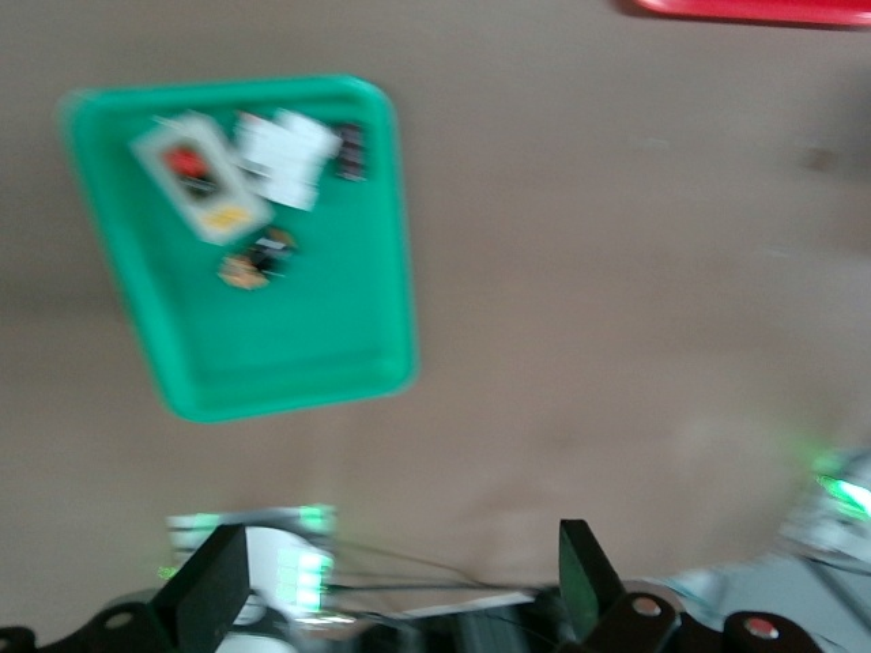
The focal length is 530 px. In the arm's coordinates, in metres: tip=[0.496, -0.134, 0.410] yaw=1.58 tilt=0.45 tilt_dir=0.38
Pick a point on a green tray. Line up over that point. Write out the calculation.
Green tray: at (321, 336)
Where the gripper would land: (352, 197)
Gap right in the image ≈ -0.049 m
Gap up in the image ≈ -0.151 m
Image right, in the arm's axes = (cos(yaw), sin(yaw)) = (cos(1.58), sin(1.58)) = (-0.009, 1.000)
Image up, in the arm's axes = (-sin(yaw), cos(yaw)) = (-1.000, -0.009)
Move = gap right × image right + gap up × image up = -0.049 × (-0.009, 1.000) + (-0.151) × (-1.000, -0.009) = (0.151, -0.048) m
Goal = tip + move = (0.496, -0.134) + (0.151, -0.048) = (0.647, -0.182) m
Length of the move = √(0.151² + (-0.048)²) = 0.158 m
Already lined up (within 0.02 m)? 0.158 ≥ 0.02, so no
